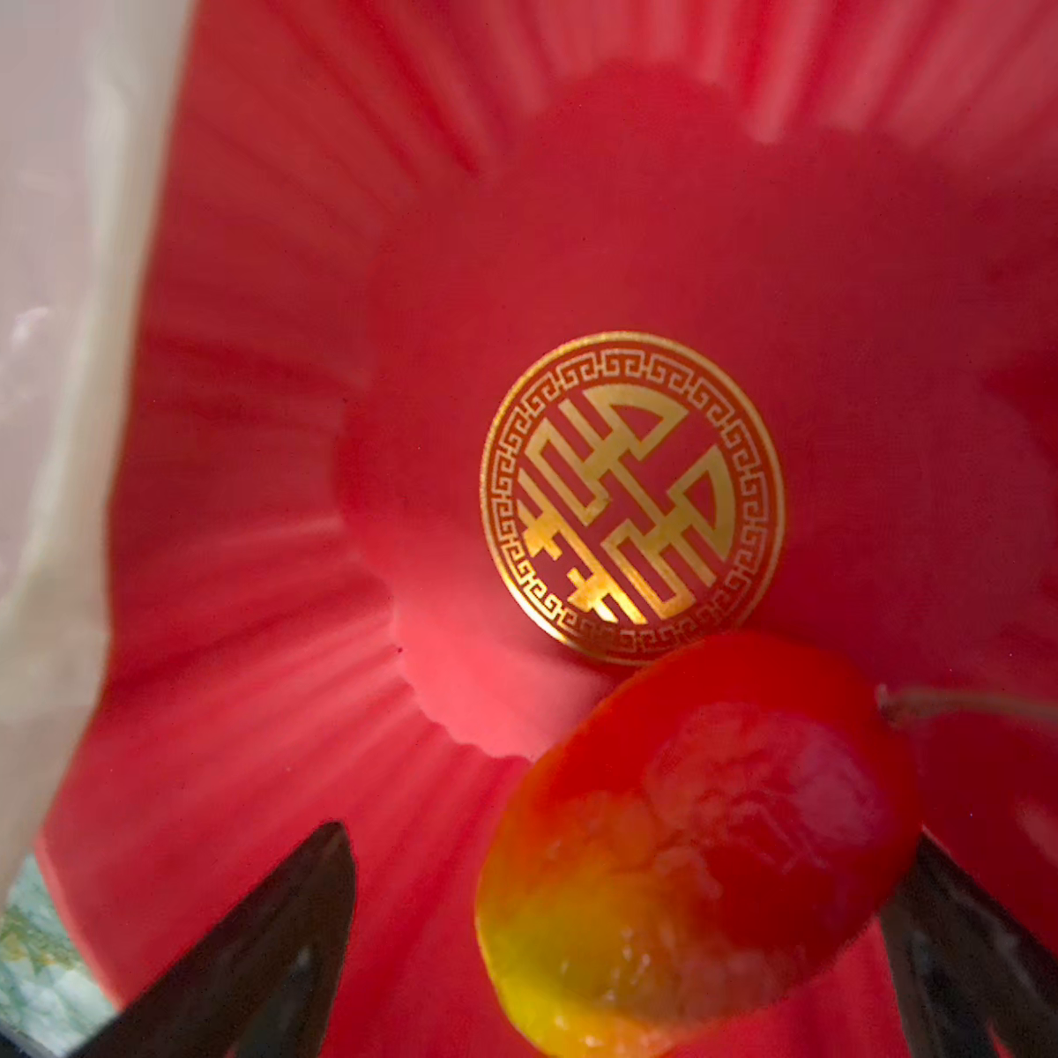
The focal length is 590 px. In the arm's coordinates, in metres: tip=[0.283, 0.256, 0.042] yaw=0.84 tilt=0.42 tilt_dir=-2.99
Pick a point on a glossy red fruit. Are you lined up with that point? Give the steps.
Glossy red fruit: at (707, 835)
Where the gripper would land: (604, 850)
Gap right in the picture ≈ 0.018 m
Gap up in the picture ≈ 0.015 m
Picture right, in the arm's axes = (cos(yaw), sin(yaw)) = (cos(0.84), sin(0.84)) = (0.667, 0.745)
Picture up, in the arm's axes = (-sin(yaw), cos(yaw)) = (-0.745, 0.667)
Move = gap right × picture right + gap up × picture up = 0.018 × (0.667, 0.745) + 0.015 × (-0.745, 0.667) = (0.001, 0.023) m
Target = tip + move = (0.283, 0.256) + (0.001, 0.023) = (0.284, 0.279) m
Length of the move = √(0.001² + 0.023²) = 0.023 m
Lined up (within 0.02 m)? 0.023 ≥ 0.02, so no
